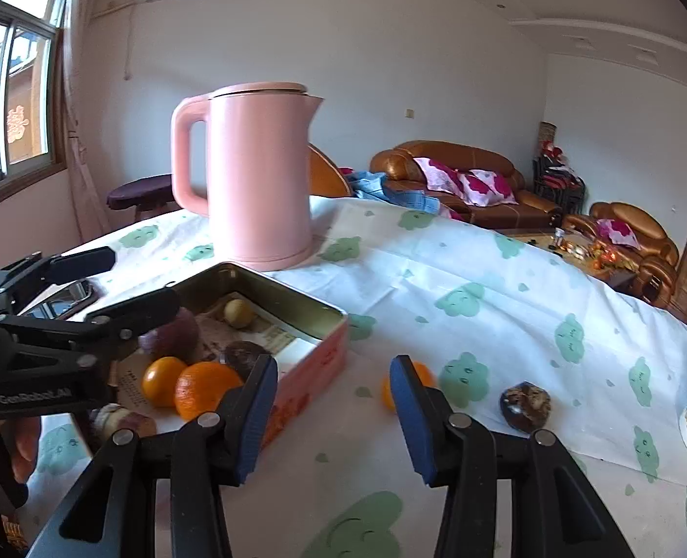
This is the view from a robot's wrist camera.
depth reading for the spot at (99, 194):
175.6 centimeters
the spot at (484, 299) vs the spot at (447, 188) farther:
The spot at (447, 188)
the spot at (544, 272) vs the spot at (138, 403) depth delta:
13.9 centimeters
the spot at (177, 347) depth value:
19.5 centimeters
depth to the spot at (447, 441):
6.9 centimeters
